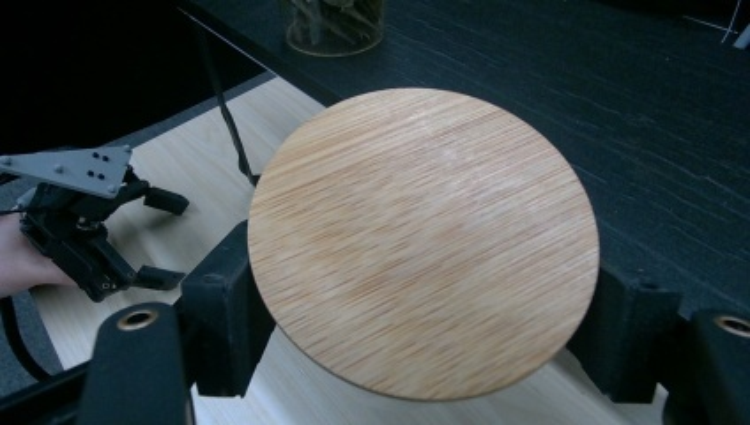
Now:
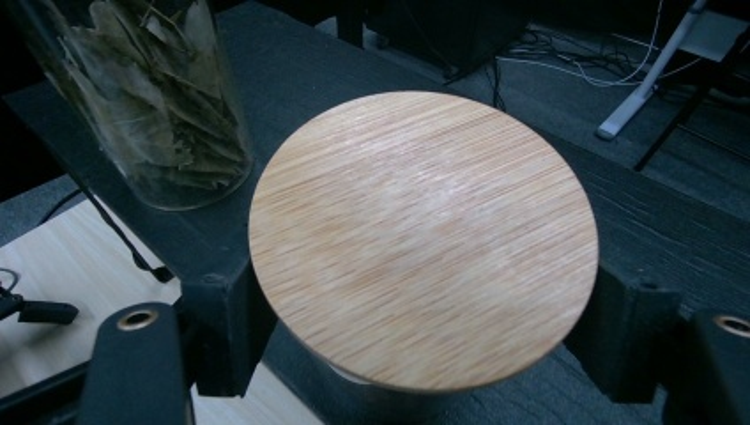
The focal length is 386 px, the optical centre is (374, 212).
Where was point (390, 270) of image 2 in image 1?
moved
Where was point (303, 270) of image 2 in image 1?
moved
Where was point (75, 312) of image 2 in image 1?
[186, 204]
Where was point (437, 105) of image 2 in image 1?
moved
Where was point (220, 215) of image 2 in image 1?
[362, 61]
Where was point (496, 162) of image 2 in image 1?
moved
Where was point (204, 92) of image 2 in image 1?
out of view
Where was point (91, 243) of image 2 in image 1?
[193, 155]
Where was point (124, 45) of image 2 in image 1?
out of view
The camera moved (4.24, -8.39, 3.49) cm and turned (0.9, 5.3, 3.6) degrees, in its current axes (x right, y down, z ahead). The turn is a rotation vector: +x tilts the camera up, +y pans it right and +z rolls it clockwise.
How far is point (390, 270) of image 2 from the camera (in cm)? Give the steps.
In image 1: it moved, so can't triangulate
Estimated depth ≈ 5.7 cm
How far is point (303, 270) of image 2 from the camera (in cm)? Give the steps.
In image 1: it moved, so can't triangulate
Estimated depth ≈ 5.7 cm
